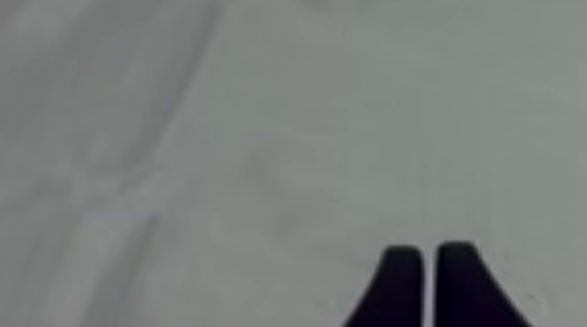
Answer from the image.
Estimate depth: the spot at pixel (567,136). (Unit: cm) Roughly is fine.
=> Close to 44 centimeters.
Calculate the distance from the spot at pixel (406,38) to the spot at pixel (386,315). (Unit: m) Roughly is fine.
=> roughly 0.40 meters
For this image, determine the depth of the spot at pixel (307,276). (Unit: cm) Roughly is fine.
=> Maybe 34 centimeters.
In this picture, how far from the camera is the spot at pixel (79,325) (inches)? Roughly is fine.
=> That's 12 inches.
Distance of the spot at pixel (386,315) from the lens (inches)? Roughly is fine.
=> Around 4 inches.
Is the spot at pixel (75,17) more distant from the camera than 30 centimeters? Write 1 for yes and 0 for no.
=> 1
